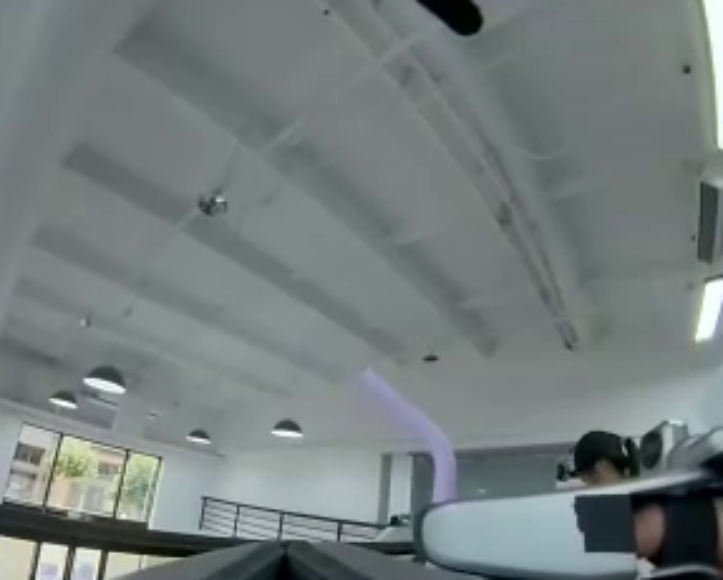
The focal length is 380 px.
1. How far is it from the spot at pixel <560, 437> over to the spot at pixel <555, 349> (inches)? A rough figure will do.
approximately 51 in
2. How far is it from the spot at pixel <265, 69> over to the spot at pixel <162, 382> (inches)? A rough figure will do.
approximately 244 in
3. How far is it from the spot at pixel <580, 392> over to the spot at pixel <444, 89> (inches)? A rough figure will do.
approximately 185 in
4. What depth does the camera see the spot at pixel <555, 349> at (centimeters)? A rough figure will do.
approximately 559 cm
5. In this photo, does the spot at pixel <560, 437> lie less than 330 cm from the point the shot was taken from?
no
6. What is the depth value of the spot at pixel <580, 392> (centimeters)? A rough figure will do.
approximately 516 cm
